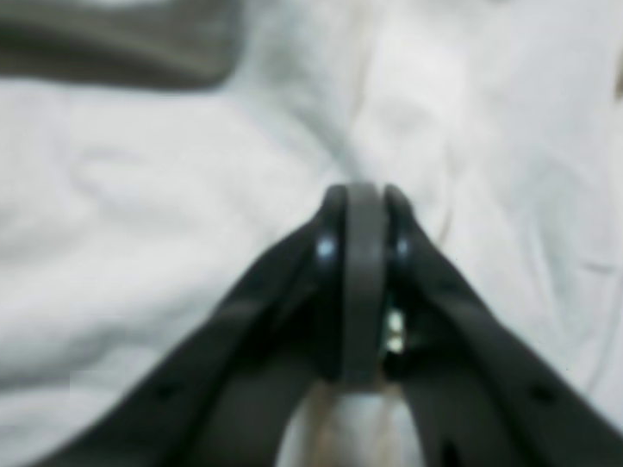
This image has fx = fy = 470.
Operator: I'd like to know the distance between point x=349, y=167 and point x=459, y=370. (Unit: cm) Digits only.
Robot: 7.1
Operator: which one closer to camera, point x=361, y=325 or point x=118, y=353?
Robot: point x=361, y=325
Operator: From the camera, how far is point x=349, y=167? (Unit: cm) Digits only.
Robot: 13.0
